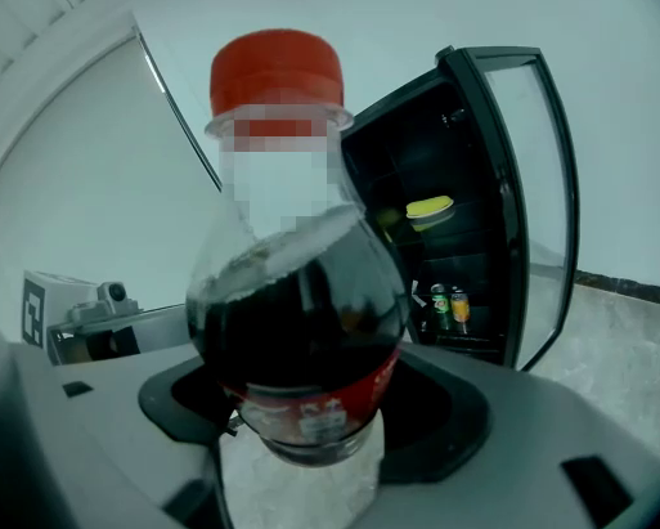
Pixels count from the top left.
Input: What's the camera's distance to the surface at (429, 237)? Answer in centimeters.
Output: 76.8 cm
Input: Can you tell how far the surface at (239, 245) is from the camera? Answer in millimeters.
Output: 71 mm
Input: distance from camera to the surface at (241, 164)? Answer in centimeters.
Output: 6.7 cm
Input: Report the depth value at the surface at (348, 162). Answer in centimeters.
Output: 49.9 cm
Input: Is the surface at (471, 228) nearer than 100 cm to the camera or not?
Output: Yes
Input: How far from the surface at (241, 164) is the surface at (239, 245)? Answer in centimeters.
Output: 3.3 cm
